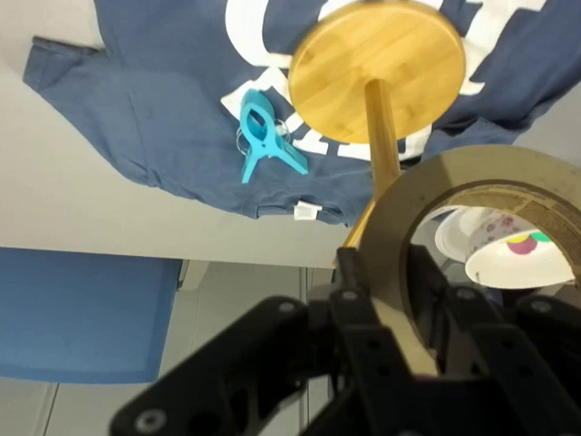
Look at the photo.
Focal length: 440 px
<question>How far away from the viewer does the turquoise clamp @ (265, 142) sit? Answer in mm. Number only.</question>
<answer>500</answer>
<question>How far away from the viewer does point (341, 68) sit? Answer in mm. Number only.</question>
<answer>420</answer>
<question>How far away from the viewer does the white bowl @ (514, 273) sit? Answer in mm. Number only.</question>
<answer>671</answer>
